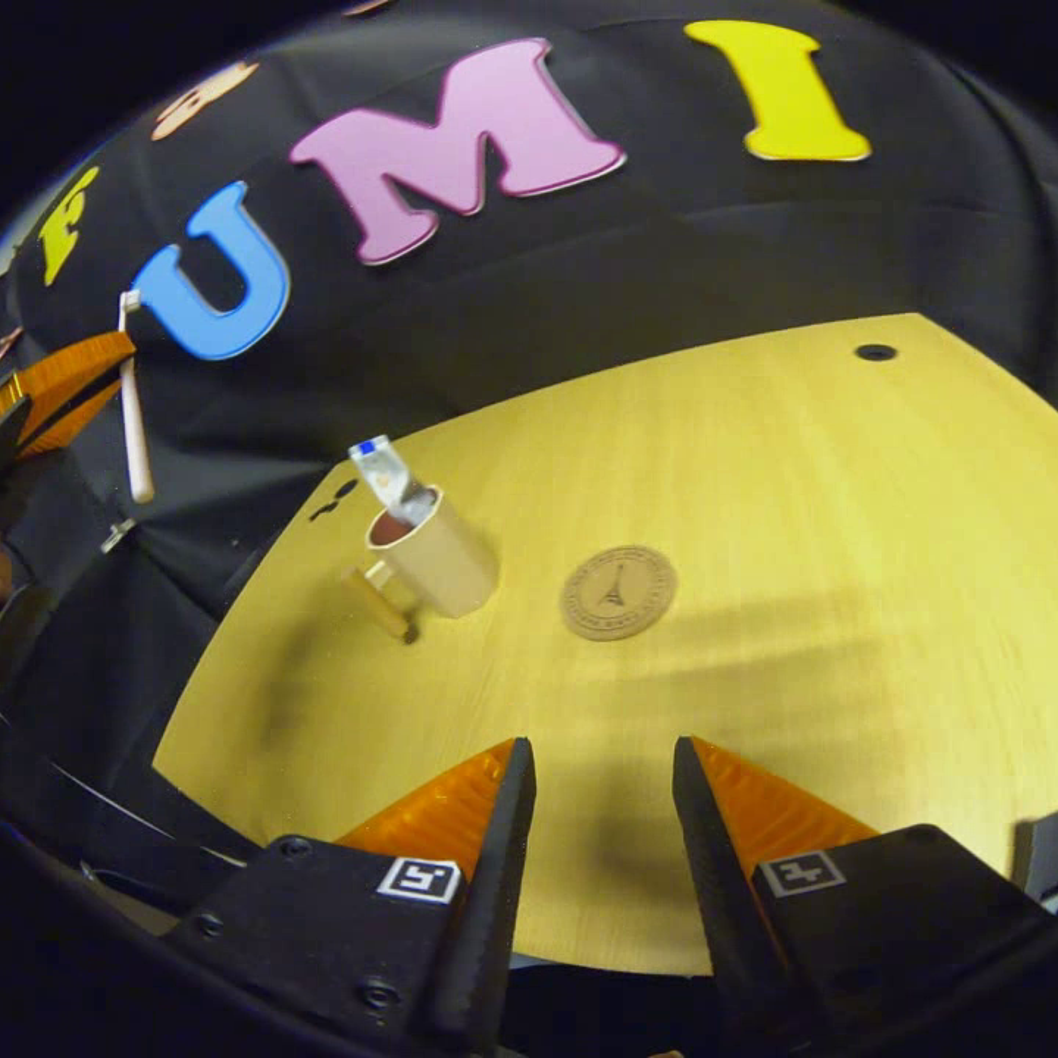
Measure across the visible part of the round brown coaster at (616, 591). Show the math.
Actual span: about 9.1 cm
Edge pixels: (564, 611), (675, 574)
Span in pixels = sqrt((675 - 564)^2 + (611 - 574)^2) = 117 px
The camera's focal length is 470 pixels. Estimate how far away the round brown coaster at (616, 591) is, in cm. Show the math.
Depth = focal length * actual span / span in pixels = 470 * 9.1 / 117 = 36.6 cm
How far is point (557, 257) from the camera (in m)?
0.532
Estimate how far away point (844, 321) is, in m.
0.569
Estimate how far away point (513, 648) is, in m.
0.351
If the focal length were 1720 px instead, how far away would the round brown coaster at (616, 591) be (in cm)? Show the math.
Depth = focal length * actual span / span in pixels = 1720 * 9.1 / 117 = 133.8 cm
